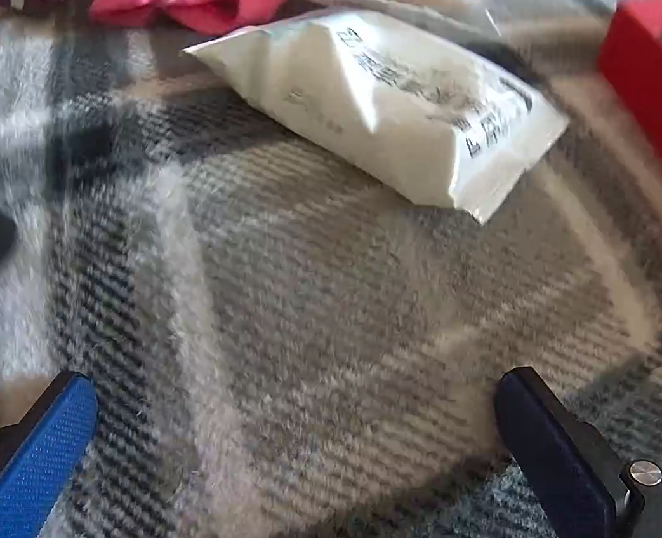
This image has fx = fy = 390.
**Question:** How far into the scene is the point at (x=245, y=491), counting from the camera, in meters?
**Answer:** About 0.089 meters.

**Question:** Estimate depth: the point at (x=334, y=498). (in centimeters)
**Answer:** About 8.9 centimeters.

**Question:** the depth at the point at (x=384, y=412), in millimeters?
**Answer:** About 101 millimeters.

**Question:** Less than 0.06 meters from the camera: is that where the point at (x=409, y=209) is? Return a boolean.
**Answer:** False

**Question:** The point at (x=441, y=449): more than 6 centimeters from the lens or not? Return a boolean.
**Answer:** True

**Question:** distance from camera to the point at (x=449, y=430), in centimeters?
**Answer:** About 9.9 centimeters.

